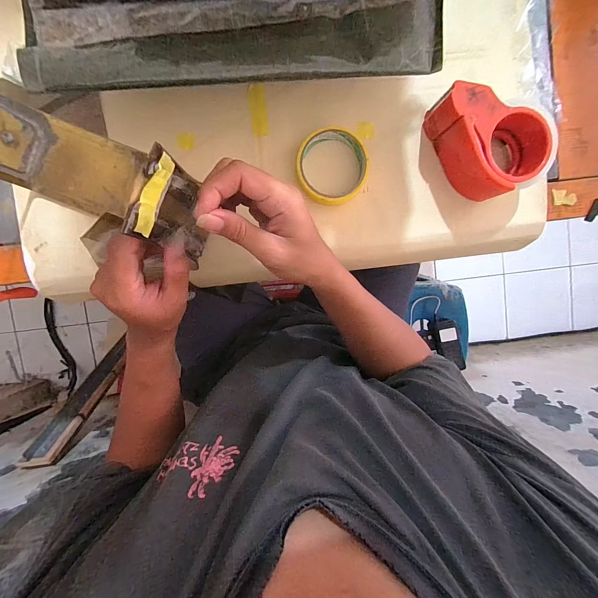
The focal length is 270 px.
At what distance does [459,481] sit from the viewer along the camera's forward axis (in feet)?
0.647

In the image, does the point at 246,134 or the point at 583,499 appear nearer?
the point at 583,499

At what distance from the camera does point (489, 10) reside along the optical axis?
1.150ft

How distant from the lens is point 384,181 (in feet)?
1.196

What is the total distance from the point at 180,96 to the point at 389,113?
0.267 m

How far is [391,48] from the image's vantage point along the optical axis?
0.258 metres

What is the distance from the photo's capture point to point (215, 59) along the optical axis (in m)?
0.256

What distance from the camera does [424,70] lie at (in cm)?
26.7

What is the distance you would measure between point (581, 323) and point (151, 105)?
1.759 m

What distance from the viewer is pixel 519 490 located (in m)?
0.187

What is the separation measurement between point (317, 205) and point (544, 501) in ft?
1.100

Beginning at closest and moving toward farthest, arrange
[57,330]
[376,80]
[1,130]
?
[1,130] → [376,80] → [57,330]

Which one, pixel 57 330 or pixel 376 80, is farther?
pixel 57 330

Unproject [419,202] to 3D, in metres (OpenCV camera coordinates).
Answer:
(0.159, -0.128, 0.364)

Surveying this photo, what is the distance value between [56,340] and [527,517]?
61.09 inches

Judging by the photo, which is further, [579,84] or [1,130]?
[579,84]

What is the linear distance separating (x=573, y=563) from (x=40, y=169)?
0.399m

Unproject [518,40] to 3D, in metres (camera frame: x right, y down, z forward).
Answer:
(0.287, -0.337, 0.358)

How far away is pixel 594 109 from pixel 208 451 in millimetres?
628

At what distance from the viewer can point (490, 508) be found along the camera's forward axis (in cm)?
18.2

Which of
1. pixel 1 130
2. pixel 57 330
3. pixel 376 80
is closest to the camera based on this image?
pixel 1 130

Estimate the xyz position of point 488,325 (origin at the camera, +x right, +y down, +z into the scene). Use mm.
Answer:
(861, 122, 1248)

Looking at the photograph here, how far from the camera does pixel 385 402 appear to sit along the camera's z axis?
29.0 centimetres
